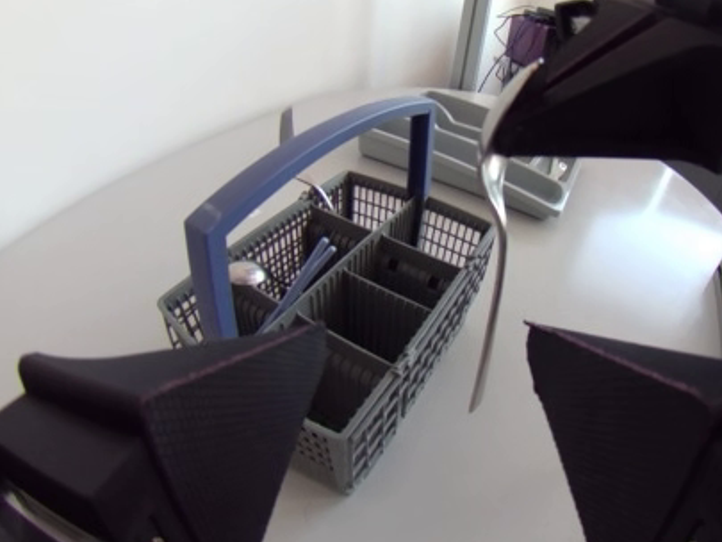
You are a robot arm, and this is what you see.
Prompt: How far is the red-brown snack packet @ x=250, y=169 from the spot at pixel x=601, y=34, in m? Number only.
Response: No red-brown snack packet visible

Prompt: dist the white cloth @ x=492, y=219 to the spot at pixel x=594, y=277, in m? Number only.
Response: Not in view

Prompt: Give the pixel coordinates of the table.
Response: x=585, y=259

